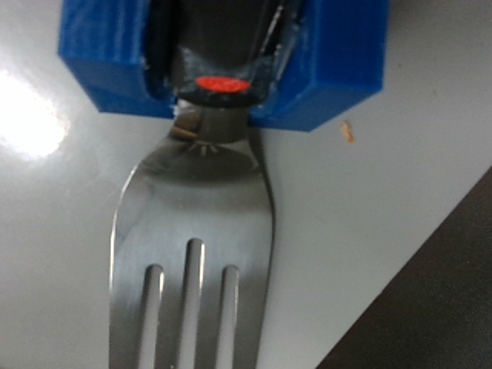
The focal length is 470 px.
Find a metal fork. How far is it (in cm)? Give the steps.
Position in the image: (197, 194)
Edges: (113, 236), (271, 238)
Size in the image = sqrt((271 - 113)**2 + (238 - 236)**2) = 158 px
True size ~ 4.3 cm
Depth = focal length * true size / size in the image = 470 * 4.3 / 158 = 12.8 cm
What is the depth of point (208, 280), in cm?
13.2
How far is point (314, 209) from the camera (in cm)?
13.5
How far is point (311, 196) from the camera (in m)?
0.134
